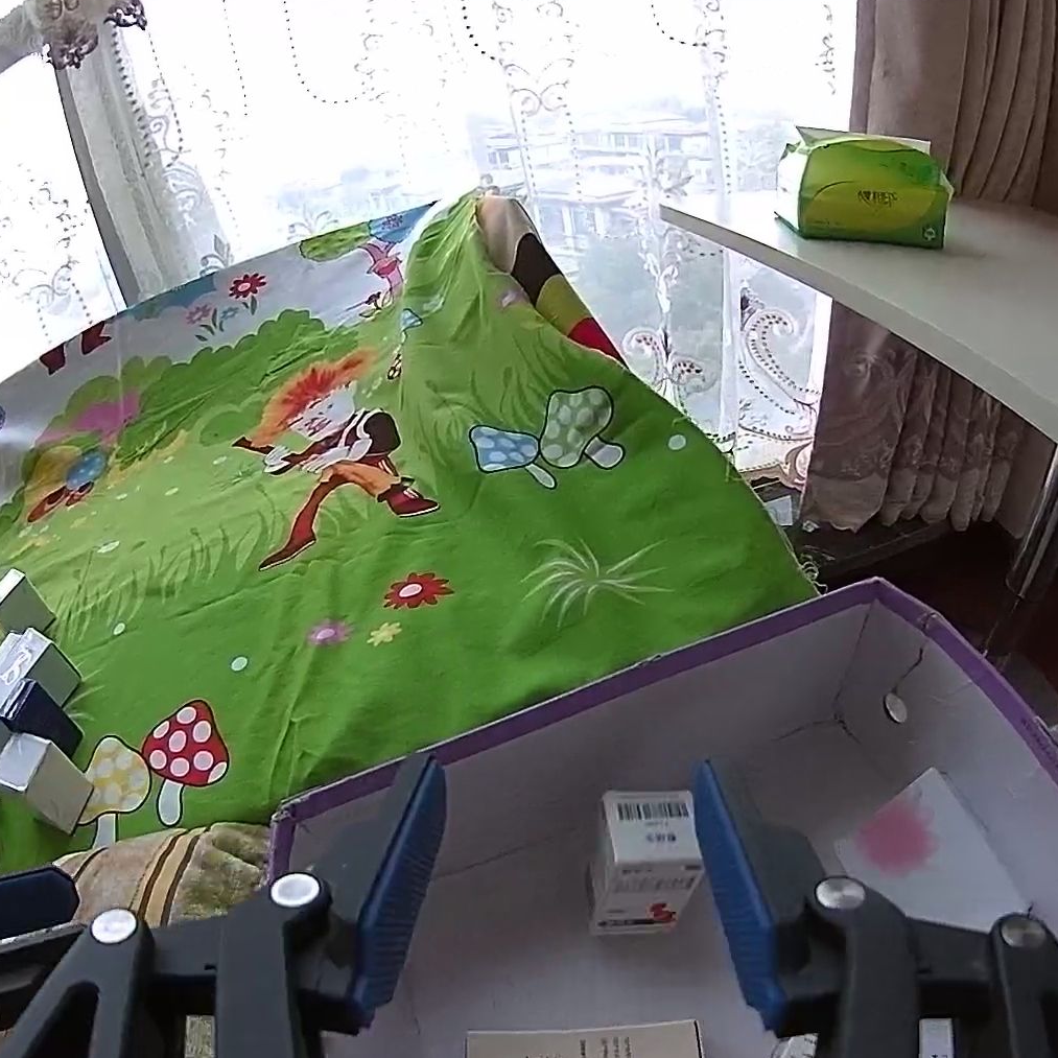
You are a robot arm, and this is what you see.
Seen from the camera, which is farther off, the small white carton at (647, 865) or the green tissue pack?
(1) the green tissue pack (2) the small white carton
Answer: 1
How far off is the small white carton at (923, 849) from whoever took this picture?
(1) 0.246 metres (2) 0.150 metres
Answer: 1
